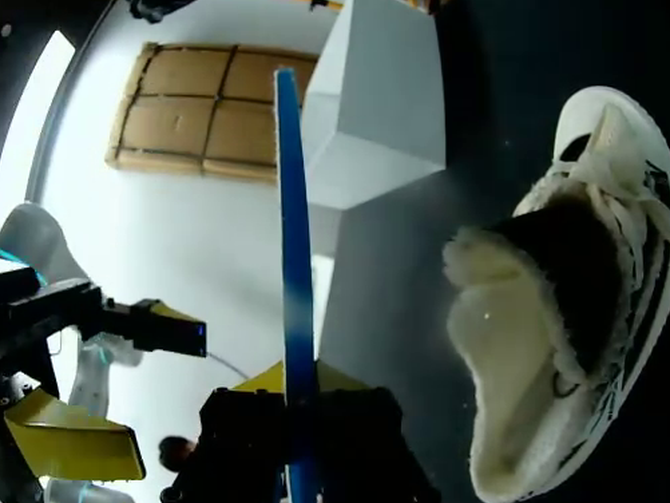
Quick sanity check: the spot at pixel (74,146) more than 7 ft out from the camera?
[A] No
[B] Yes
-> [A]
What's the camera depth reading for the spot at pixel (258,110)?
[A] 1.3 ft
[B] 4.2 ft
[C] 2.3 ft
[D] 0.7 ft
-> [B]
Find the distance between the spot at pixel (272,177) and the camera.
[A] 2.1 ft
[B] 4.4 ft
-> [B]
